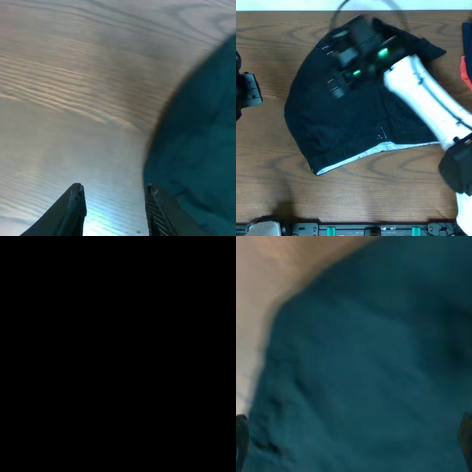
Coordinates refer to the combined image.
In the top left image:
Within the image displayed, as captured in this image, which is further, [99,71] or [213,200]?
[99,71]

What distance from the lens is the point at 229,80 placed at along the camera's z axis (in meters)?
0.391

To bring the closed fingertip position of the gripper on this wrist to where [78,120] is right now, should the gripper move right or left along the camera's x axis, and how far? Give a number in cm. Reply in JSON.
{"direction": "left", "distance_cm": 6.8}

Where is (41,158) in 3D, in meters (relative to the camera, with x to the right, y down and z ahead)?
(-0.132, 0.069, 0.362)

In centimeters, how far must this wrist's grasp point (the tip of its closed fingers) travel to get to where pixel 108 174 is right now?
26.7

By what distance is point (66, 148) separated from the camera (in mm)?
365

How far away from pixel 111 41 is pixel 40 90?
0.164 meters

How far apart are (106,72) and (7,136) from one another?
0.211 m

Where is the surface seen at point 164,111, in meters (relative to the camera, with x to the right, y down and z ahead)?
(0.082, -0.011, 0.379)

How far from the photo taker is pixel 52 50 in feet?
1.340

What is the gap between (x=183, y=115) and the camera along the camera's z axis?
377 millimetres

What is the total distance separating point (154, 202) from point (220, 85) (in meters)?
0.364

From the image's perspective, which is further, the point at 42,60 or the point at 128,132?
the point at 42,60

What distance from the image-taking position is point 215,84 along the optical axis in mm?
390

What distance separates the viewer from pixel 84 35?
0.415 meters

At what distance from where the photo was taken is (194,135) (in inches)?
14.53

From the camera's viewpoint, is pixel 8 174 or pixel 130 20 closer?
pixel 8 174

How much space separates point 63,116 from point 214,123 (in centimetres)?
26.7

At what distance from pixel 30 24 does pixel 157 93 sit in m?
0.288

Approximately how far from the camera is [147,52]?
406 mm

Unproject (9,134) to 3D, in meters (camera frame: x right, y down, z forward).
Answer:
(-0.191, 0.029, 0.371)

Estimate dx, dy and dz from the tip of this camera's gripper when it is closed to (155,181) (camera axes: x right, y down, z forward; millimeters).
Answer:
(64, 71, 257)

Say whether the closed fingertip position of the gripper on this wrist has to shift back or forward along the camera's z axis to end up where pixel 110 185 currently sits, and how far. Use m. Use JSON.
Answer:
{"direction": "forward", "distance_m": 0.256}

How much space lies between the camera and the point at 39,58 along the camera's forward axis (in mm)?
405

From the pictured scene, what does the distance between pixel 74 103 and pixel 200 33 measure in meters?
0.279
